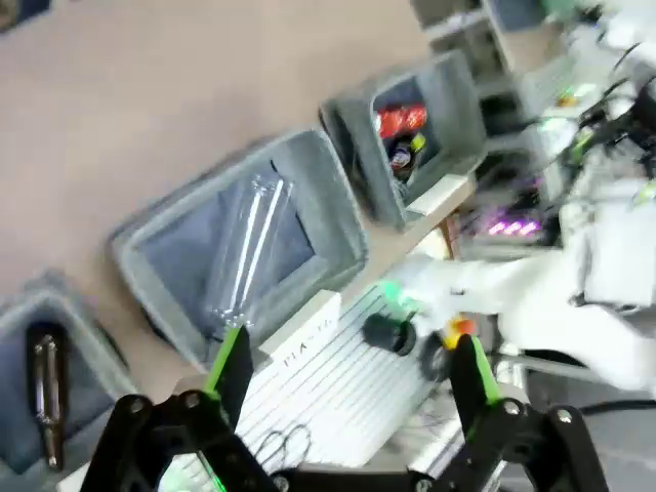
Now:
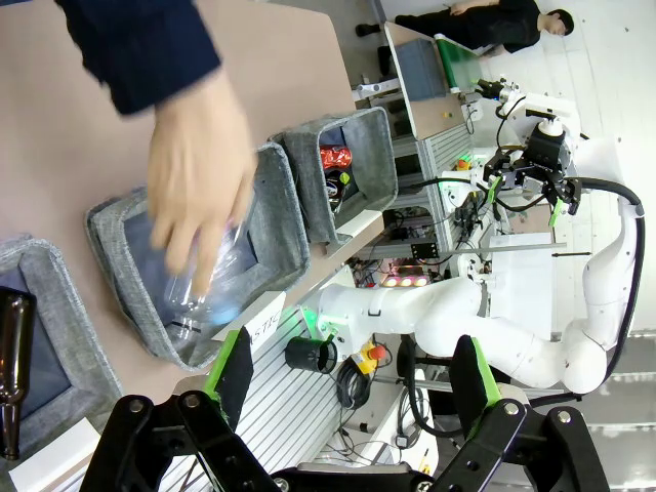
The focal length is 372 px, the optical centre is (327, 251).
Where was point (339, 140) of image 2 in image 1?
[411, 95]
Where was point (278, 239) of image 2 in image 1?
[334, 228]
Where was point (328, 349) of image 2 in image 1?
[407, 329]
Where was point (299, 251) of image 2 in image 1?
[358, 242]
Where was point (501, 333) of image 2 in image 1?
[596, 329]
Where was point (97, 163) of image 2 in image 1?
[111, 179]
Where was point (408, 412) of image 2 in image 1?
hidden
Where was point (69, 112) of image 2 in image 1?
[70, 131]
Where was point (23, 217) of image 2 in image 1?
[42, 252]
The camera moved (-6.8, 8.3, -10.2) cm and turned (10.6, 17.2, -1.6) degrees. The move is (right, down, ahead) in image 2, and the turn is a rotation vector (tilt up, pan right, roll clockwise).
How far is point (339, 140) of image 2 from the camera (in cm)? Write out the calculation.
Same point in image 1: (411, 95)
Lens distortion: too large to triangulate
Depth by eye ~ 83.6 cm
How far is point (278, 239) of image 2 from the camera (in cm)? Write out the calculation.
Same point in image 1: (334, 228)
Lens distortion: small
Corrected for the turn = (334, 228) rotated by (-10.6, -17.2, 1.6) degrees = (219, 297)
Parallax in x = 219 - 278 = -59 px
Pixels from centre = 219 - 327 = -108 px
Depth = (focal length * move right - pixels from centre * move ahead) / parallax = (372 * (-6.8) - (-108) * (-10.2)) / (-59) = (-2529.6 - 1101.6) / (-59) = -3631.2 / (-59) = 61.5 cm
